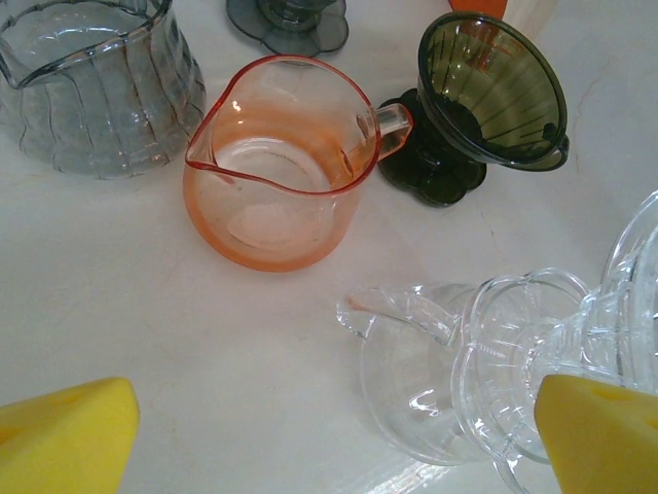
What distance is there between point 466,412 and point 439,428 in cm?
10.7

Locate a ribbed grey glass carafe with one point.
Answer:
(97, 89)

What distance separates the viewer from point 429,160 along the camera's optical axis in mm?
290

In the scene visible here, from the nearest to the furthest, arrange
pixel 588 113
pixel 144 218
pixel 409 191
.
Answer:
pixel 144 218 → pixel 409 191 → pixel 588 113

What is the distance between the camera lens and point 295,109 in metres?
0.24

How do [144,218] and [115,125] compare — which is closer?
[115,125]

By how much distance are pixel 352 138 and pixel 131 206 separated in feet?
0.43

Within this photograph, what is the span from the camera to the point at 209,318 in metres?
0.23

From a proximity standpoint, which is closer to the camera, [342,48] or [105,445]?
[105,445]

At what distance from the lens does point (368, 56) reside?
0.33m

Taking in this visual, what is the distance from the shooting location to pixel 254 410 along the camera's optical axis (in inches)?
8.68

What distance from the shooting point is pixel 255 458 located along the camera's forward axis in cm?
21.4

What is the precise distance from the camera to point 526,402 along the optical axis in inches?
6.51

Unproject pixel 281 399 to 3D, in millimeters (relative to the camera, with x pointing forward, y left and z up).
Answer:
(227, 27, -86)

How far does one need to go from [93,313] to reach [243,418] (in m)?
0.10

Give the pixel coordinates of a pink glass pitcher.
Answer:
[272,185]

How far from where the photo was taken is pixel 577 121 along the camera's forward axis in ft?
1.28

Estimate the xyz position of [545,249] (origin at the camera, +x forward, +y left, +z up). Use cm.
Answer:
(32.7, -17.6, -0.2)

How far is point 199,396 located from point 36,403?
145 millimetres
